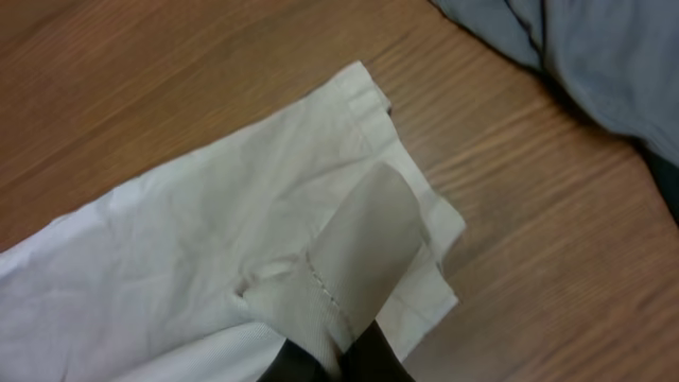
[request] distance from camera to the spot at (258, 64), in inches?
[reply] It's roughly 13.4 inches from the lens.
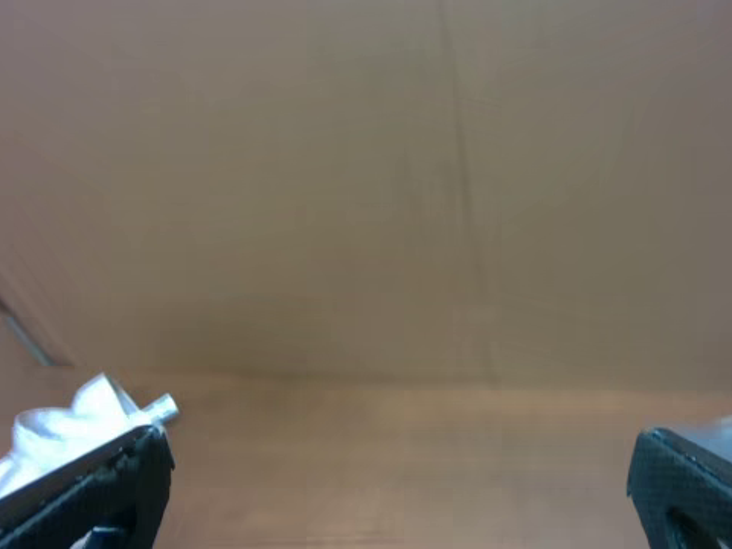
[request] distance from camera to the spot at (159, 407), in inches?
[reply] It's roughly 31.6 inches from the lens.
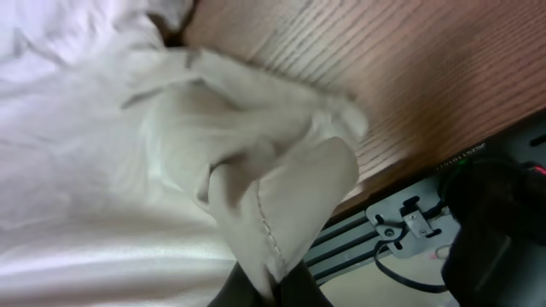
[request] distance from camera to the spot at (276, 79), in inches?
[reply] It's roughly 11.8 inches from the lens.
